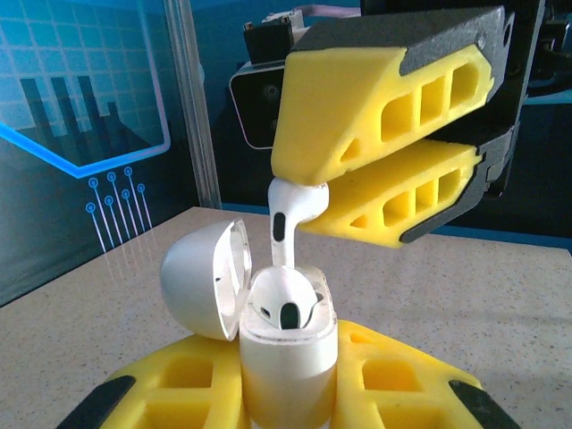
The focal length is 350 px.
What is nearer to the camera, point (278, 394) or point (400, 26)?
point (278, 394)

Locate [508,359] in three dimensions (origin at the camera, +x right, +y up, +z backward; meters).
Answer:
(0.211, -0.138, -0.325)

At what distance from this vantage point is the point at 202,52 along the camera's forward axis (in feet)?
2.371

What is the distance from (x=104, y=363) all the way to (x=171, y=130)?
1.658ft

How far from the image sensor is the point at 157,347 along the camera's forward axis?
0.383m

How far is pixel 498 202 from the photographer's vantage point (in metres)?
0.574

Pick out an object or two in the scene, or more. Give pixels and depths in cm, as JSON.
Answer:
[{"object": "open charging case", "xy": [288, 344], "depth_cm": 6.1}]

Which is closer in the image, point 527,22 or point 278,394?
point 278,394

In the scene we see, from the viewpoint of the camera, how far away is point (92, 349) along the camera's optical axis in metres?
0.388

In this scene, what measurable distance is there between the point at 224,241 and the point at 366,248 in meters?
0.501

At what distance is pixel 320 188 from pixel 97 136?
0.621 m

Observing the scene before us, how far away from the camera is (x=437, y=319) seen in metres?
0.386

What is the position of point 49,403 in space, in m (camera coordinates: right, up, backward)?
(-0.222, -0.178, -0.324)

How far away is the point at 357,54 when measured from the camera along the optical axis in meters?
0.084

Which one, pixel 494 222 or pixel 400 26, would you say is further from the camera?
pixel 494 222

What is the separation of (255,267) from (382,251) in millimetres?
199

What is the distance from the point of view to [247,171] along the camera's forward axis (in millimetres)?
783

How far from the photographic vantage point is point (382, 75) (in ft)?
0.260
